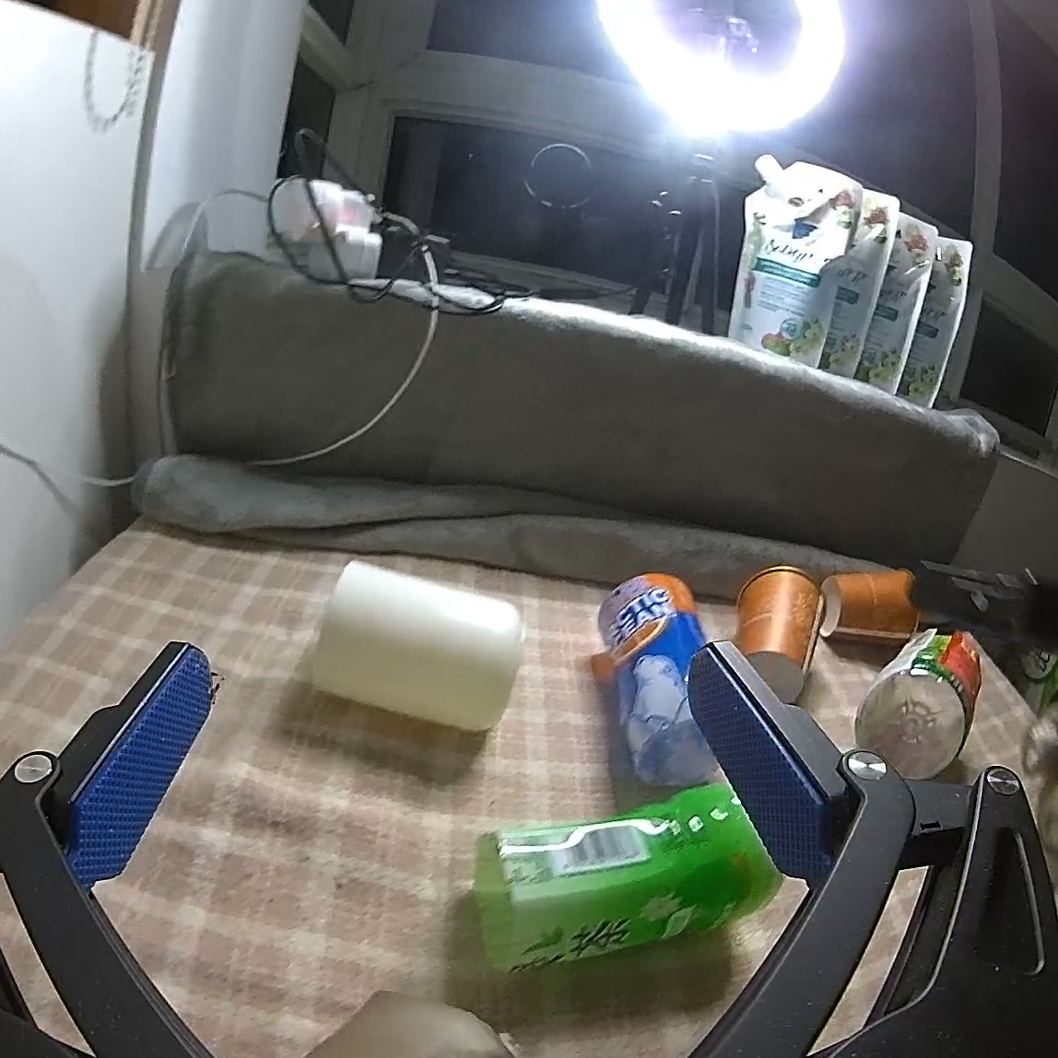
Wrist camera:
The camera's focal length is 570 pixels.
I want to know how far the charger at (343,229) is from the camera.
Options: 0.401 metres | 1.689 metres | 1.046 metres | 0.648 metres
0.401 metres
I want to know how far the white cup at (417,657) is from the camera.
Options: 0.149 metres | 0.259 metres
0.259 metres
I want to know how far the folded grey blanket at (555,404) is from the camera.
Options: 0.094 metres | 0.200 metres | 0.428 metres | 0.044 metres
0.428 metres
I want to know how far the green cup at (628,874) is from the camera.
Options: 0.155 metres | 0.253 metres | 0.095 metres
0.155 metres
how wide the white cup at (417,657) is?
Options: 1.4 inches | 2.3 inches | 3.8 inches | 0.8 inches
3.8 inches
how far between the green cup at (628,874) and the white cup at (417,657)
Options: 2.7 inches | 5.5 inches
5.5 inches
